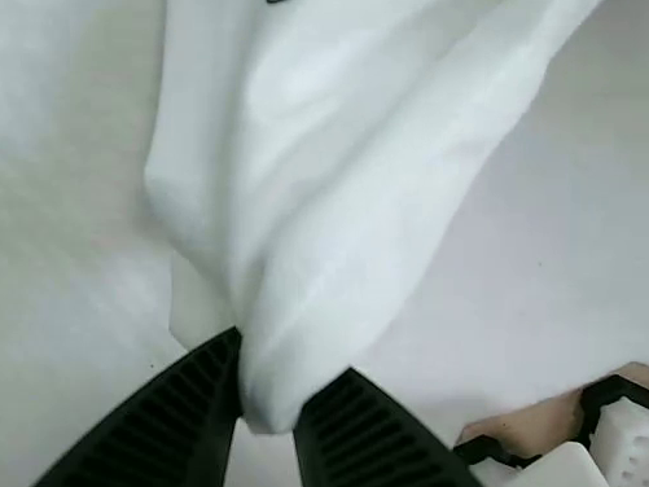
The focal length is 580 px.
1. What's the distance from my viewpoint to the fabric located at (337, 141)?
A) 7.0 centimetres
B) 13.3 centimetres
B) 13.3 centimetres
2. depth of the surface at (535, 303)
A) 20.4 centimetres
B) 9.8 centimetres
A) 20.4 centimetres
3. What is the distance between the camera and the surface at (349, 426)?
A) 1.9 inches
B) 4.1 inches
B) 4.1 inches
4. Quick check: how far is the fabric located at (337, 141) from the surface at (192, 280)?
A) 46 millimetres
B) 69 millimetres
B) 69 millimetres
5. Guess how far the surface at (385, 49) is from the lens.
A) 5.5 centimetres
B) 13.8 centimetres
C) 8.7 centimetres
B) 13.8 centimetres
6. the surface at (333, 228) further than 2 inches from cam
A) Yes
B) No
A) Yes
